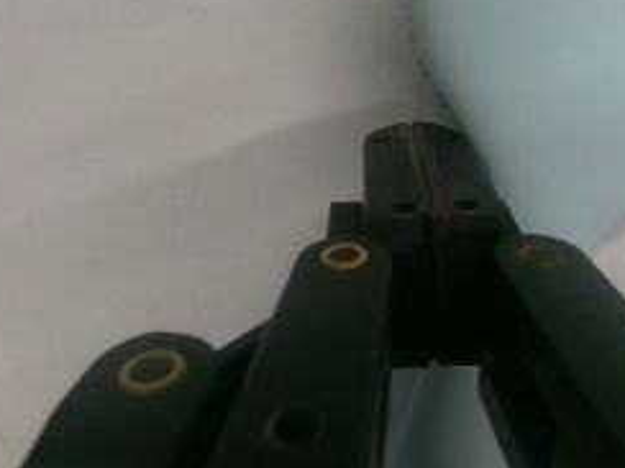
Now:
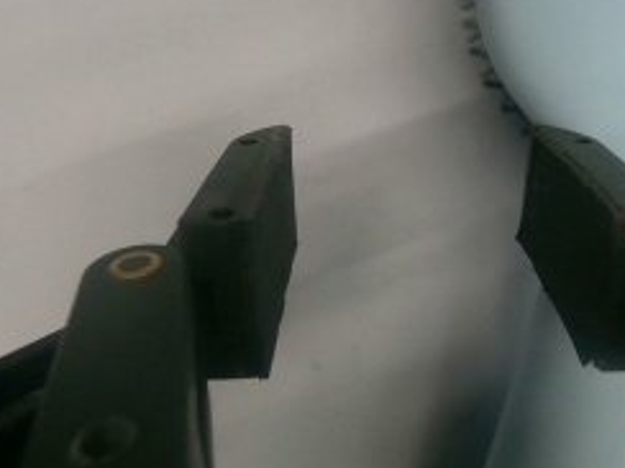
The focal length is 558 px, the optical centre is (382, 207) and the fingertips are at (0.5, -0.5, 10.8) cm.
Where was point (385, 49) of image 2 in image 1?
[324, 67]
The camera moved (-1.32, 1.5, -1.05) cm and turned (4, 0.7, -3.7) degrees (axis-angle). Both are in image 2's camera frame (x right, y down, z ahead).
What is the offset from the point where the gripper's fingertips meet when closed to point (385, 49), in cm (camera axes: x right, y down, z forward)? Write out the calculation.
In image 1: (324, 67)
Lens distortion: small
With the camera's turn undone = (324, 67) rotated by (-4, -0.7, 3.7) degrees = (326, 104)
Disparity in x = 326 - 385 = -59 px
Pixels from centre = 326 - 382 = -56 px
Depth = (focal length · move right - pixels from centre · move ahead) / disparity = (558 · (-1.32) - (-56) · (-1.05)) / (-59) = (-736.56 - 58.8) / (-59) = -795.36 / (-59) = 13.5 cm
Right of the camera = (x - centre x) · depth / focal length = (385 - 382) · 13.5 / 558 = 0.1 cm
Down from the camera = (y - centre y) · depth / focal length = (49 - 207) · 13.5 / 558 = -3.8 cm
From the fingertips = (right, down, depth) - fingertips = (0.1, -3.8, 13.5) - (0.5, -0.5, 10.8) = (-0.4, -3.3, 2.7) cm
Between the fingers? no
